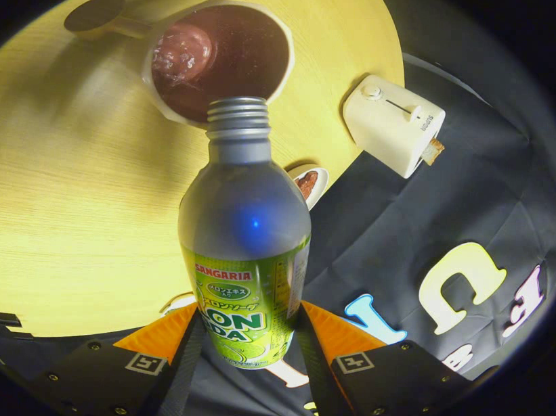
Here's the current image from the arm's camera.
- Width of the bottle at <243, 210> please. (Unit: mm) Return JSON.
- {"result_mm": 56}
